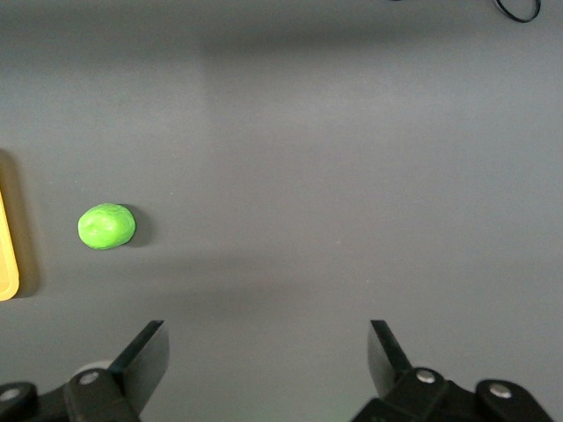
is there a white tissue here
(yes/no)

No.

